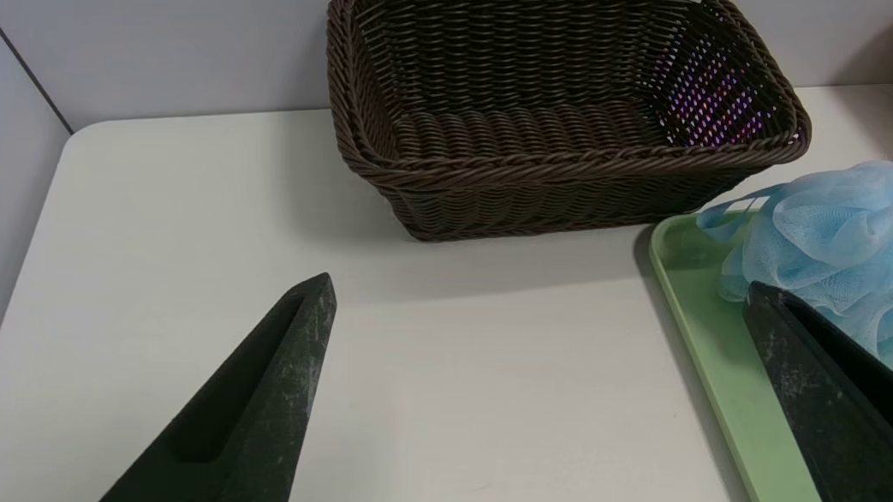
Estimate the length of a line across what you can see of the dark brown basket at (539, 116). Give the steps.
Actual span ≈ 29.6 cm
Opposite edges: (334, 119), (809, 119)
Span in the image = 809 − 334 = 475 px
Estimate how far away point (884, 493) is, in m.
0.079
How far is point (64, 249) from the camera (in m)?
0.376
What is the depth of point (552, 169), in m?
0.307
